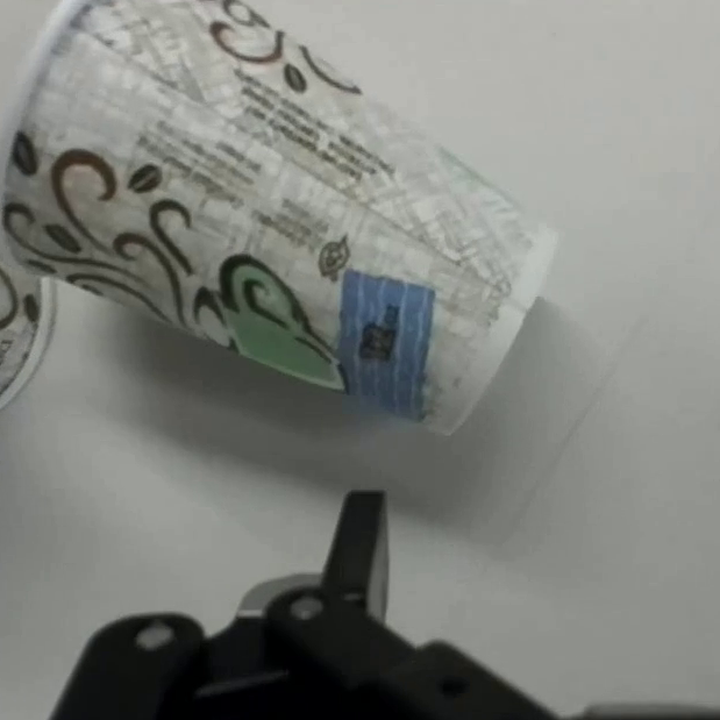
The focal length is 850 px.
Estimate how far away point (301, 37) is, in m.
0.253
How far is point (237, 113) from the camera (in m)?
0.173
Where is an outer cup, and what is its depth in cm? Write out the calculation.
Pixel: (218, 191)
Edge pixels: (22, 85), (536, 296)
Size in pixels = sqrt((536 - 22)**2 + (296 - 85)**2) = 556 px
Real size ~ 11.0 cm
Depth = focal length * real size / size in pixels = 850 * 11.0 / 556 = 16.8 cm
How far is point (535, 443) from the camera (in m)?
0.257
